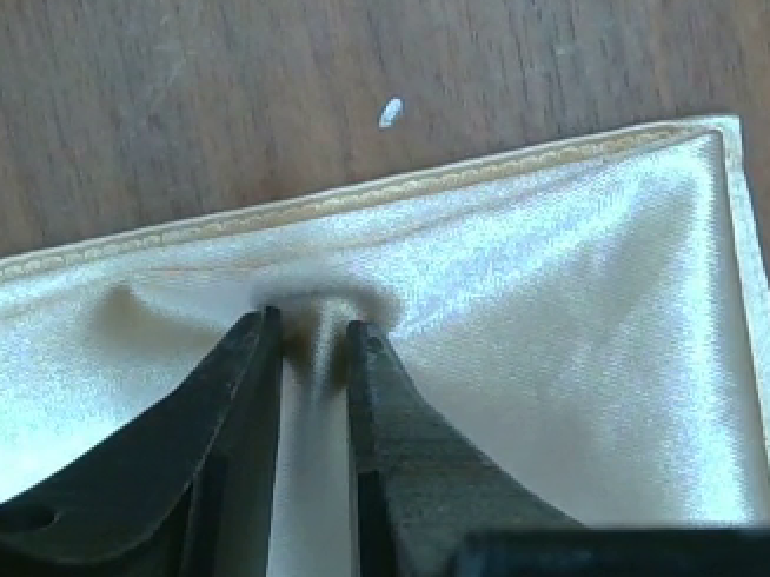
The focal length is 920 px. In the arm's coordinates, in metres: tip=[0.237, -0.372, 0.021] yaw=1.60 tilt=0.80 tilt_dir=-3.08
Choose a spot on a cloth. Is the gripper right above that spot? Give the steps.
Cloth: at (571, 297)
Where the gripper would land: (315, 335)
Error right in the picture: about 0.042 m
Error up in the picture: about 0.007 m
Picture right, in the arm's axes = (cos(yaw), sin(yaw)) = (cos(1.60), sin(1.60)) = (-0.029, 1.000)
Picture up, in the arm's axes = (-sin(yaw), cos(yaw)) = (-1.000, -0.029)
Move = error right * picture right + error up * picture up = 0.042 * (-0.029, 1.000) + 0.007 * (-1.000, -0.029) = (-0.008, 0.042) m
New position = tip + move = (0.237, -0.372) + (-0.008, 0.042) = (0.229, -0.330) m
Length of the move = sqrt((-0.008)^2 + 0.042^2) = 0.043 m
Lined up (within 0.02 m)? 0.043 >= 0.02, so no
